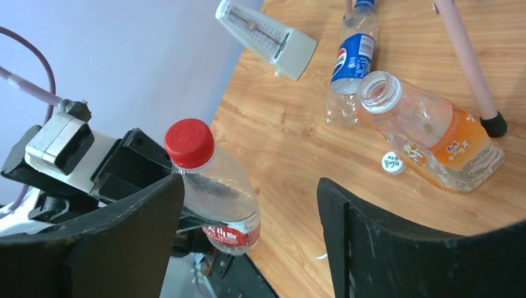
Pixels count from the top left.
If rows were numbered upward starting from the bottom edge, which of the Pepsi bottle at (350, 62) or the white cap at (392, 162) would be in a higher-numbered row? The Pepsi bottle
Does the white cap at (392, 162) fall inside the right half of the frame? Yes
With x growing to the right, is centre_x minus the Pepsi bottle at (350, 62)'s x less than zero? Yes
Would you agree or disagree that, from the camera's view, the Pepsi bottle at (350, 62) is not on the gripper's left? Agree
